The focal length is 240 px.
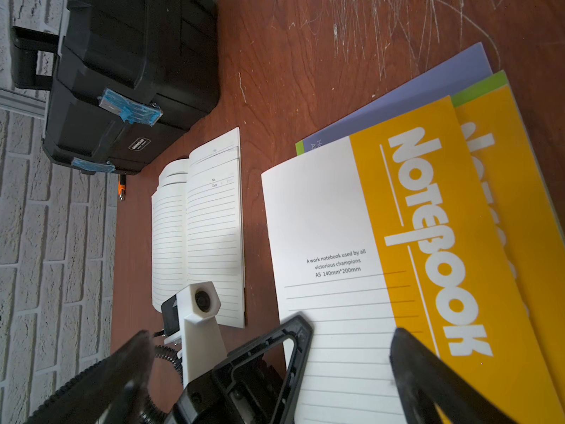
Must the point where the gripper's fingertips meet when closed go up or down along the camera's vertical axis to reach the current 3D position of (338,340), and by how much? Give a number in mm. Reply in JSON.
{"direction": "down", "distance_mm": 38}

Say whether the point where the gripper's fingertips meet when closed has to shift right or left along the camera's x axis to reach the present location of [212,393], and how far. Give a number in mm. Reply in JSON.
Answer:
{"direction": "left", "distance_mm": 48}

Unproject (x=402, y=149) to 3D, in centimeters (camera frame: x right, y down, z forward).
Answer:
(8.3, -4.0, 16.7)

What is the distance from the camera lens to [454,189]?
0.148 metres

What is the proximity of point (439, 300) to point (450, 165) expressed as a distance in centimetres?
7.7

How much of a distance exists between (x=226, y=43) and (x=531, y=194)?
1.290 ft

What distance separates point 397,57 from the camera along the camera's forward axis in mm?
190

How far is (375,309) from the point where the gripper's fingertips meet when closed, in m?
0.097

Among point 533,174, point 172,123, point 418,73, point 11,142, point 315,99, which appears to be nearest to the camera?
point 533,174

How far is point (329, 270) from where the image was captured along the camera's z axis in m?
0.186

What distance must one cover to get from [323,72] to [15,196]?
831 mm

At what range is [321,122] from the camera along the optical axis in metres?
0.234

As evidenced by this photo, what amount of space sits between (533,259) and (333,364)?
0.133 metres

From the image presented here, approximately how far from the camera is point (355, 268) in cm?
17.6

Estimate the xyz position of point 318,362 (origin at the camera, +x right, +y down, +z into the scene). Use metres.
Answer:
(0.027, 0.105, 0.181)

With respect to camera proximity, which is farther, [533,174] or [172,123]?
[172,123]

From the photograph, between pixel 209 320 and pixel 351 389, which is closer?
pixel 351 389

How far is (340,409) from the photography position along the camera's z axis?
6.78 inches

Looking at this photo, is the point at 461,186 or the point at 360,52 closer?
the point at 461,186

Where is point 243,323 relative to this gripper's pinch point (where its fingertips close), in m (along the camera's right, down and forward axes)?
(-0.044, 0.075, 0.188)

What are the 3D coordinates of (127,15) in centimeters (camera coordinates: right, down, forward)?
(-18.0, -21.2, 26.5)

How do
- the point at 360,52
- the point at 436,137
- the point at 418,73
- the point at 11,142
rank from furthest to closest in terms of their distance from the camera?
the point at 11,142 → the point at 360,52 → the point at 418,73 → the point at 436,137

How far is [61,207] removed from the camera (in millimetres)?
663

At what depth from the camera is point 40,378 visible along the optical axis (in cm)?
58.3

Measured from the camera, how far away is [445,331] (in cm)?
14.5

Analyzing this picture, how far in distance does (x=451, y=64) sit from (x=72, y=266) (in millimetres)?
906

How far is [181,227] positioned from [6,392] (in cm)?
62.5
